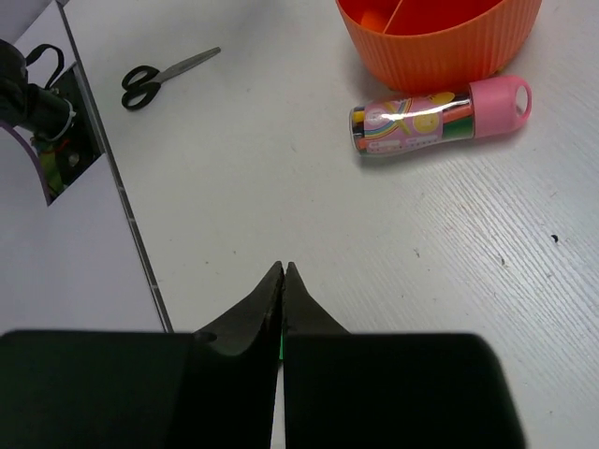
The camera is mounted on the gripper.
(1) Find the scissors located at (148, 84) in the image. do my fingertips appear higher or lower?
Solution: lower
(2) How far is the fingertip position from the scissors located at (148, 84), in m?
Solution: 0.440
